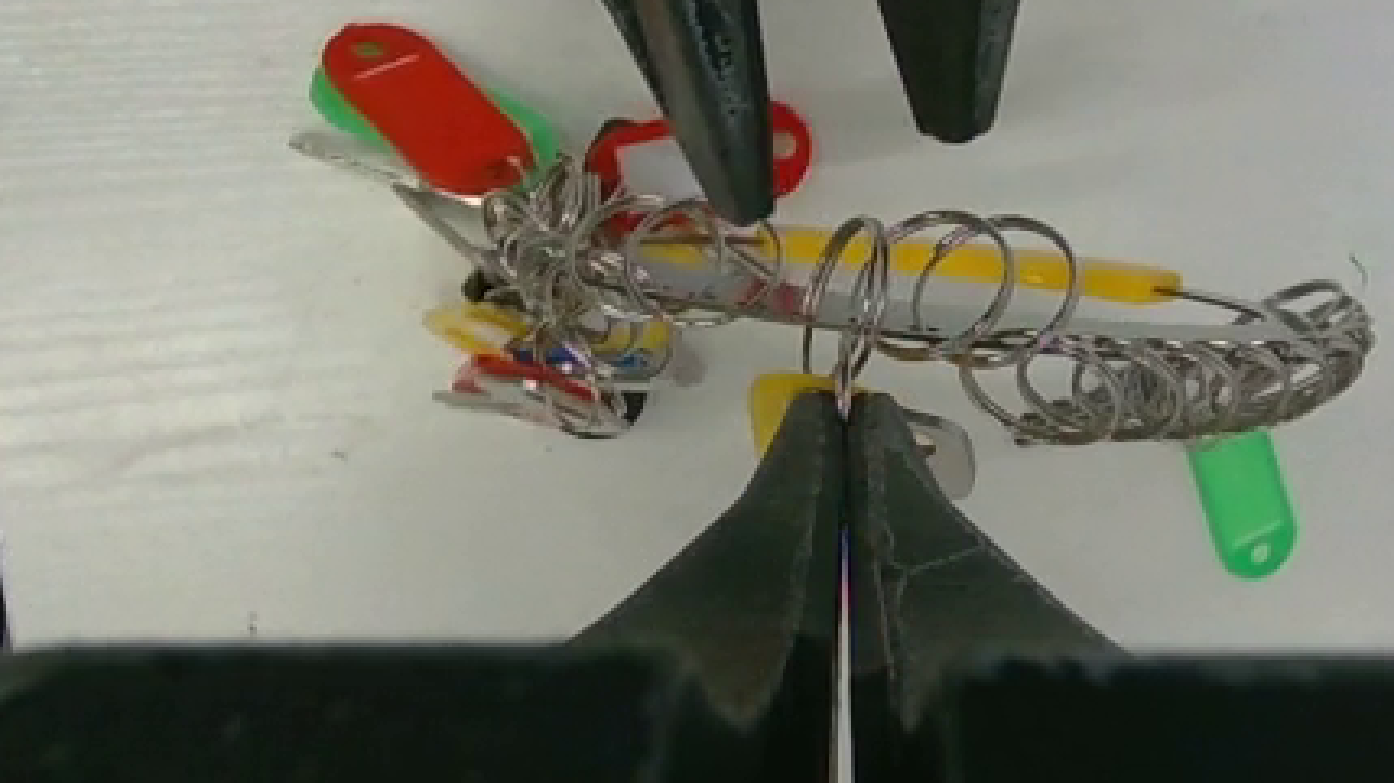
Question: How long is the red tag at column 404, row 89?
Answer: About 4.4 centimetres

Question: Edge to edge, how wide is the red tag at column 404, row 89?
Answer: About 1.9 centimetres

Question: I need to know which is nearer the camera, the green-tagged key at column 1236, row 472 or the red tag at column 404, row 89.
Answer: The red tag

